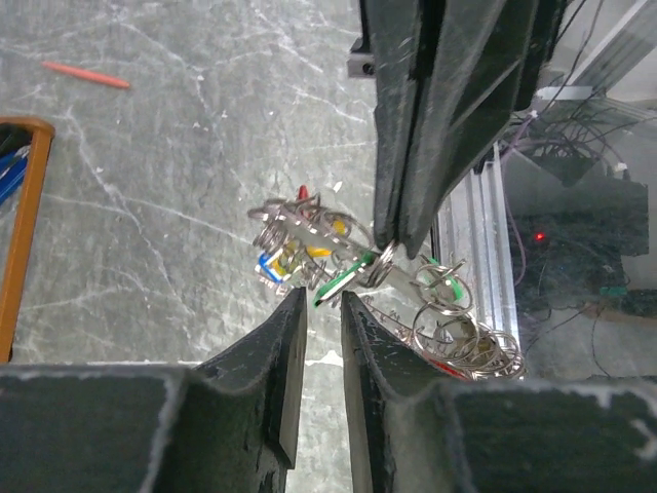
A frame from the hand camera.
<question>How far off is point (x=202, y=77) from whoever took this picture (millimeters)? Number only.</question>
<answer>588</answer>
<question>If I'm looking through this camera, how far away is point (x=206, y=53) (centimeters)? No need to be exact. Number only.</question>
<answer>60</answer>
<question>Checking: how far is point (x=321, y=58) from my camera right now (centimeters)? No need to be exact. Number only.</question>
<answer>59</answer>
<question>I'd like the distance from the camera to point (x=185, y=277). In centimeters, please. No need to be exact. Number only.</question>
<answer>51</answer>
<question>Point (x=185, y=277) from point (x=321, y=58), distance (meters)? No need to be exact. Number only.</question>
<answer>0.37</answer>
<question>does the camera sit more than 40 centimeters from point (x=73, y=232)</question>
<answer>Yep.</answer>
